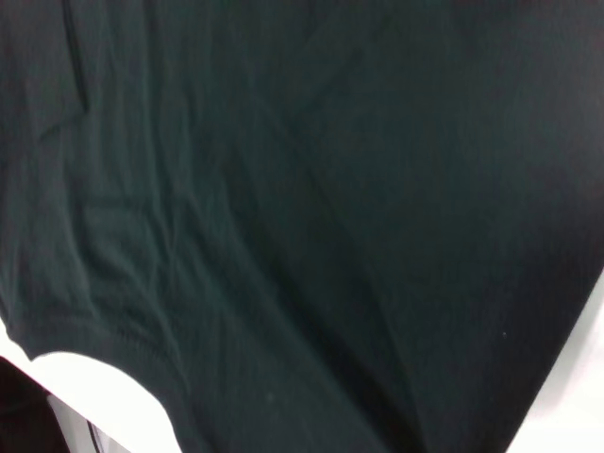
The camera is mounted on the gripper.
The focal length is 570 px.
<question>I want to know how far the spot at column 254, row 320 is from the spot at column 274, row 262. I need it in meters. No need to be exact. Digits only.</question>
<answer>0.04</answer>
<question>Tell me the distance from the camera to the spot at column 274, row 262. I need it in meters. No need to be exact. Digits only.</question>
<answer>0.33</answer>
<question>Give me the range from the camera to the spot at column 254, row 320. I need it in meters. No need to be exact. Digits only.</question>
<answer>0.33</answer>
